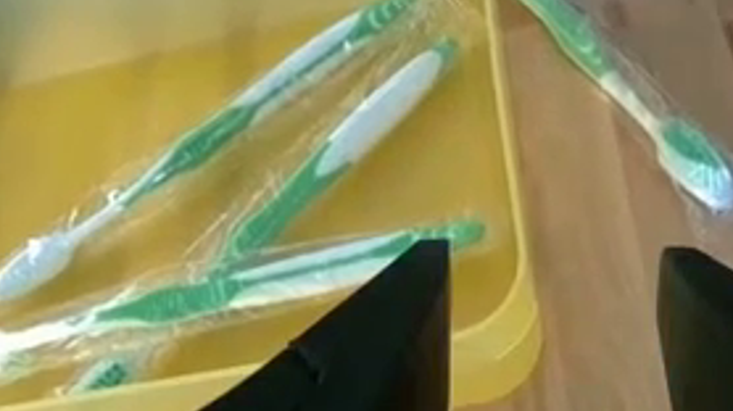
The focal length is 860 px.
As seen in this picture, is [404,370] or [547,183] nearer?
[404,370]

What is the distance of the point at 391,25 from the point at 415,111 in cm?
3.8

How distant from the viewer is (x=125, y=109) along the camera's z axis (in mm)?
360

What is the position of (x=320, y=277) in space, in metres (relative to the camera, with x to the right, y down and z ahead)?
(-0.014, 0.022, 0.275)

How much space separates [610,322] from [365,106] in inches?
4.63

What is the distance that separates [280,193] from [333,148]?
2.4 cm

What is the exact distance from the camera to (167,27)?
14.19 inches

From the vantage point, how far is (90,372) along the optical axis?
28.6 centimetres

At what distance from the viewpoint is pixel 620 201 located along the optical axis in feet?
0.859

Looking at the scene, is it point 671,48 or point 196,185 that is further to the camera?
point 196,185

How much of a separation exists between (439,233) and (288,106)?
89mm

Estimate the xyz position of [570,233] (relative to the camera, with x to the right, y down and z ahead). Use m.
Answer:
(0.064, 0.009, 0.263)

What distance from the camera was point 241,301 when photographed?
0.919ft

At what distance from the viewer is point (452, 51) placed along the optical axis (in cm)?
31.2

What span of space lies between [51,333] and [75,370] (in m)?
0.015

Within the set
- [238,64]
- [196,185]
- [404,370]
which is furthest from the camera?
[238,64]

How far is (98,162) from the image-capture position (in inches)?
13.71

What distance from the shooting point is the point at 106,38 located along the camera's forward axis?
36.6 centimetres

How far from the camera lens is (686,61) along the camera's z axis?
10.96 inches

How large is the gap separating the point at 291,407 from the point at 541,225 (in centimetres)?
21.0

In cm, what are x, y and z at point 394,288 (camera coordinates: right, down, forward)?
(0.3, 0.9, 9.2)

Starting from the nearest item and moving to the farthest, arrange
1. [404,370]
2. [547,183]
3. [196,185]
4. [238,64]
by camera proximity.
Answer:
1. [404,370]
2. [547,183]
3. [196,185]
4. [238,64]

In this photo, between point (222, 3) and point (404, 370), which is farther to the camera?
point (222, 3)
